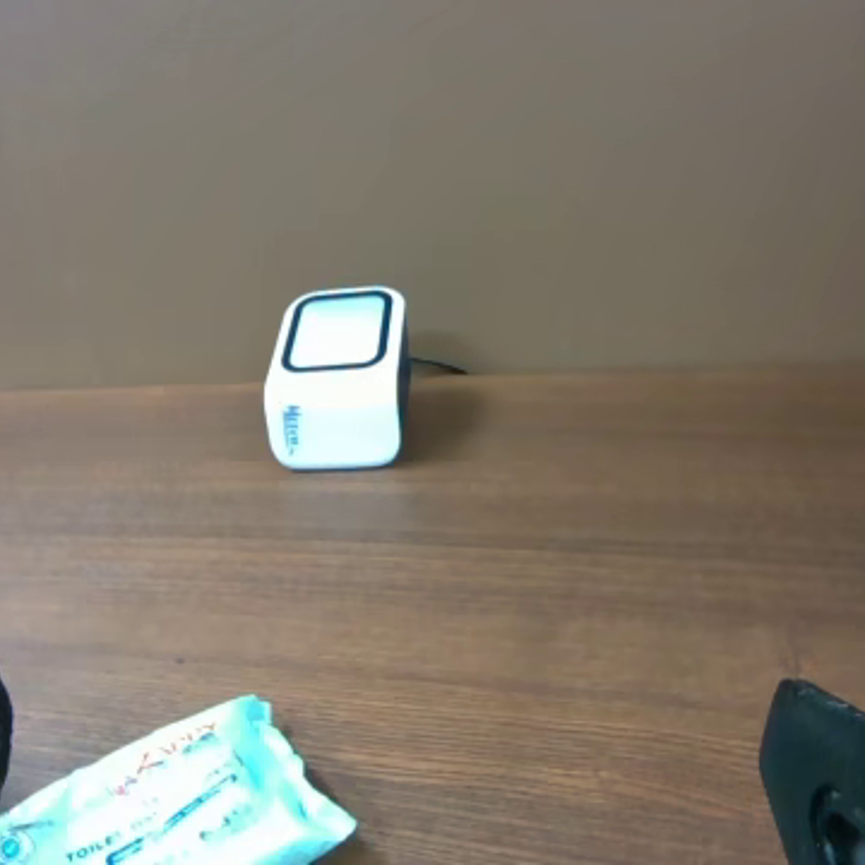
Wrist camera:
(1) Which way should you move, and how far in each direction, so you point directly at the wipes packet?
A. left by 7.8 cm, down by 15.8 cm
B. right by 7.8 cm, up by 15.8 cm
C. right by 7.8 cm, down by 15.8 cm
D. left by 7.8 cm, up by 15.8 cm
Solution: A
(2) Is the scanner beyond where the jaws end up after a 60 cm advance along their pointing direction?
A. Yes
B. No
Solution: B
(3) remaining fingertip advance to the wipes packet?
A. 12.2 cm
B. 19.7 cm
C. 7.6 cm
Solution: A
(4) Is the target, the scanner, left or right of where the fingers are?
A. right
B. left
Solution: B
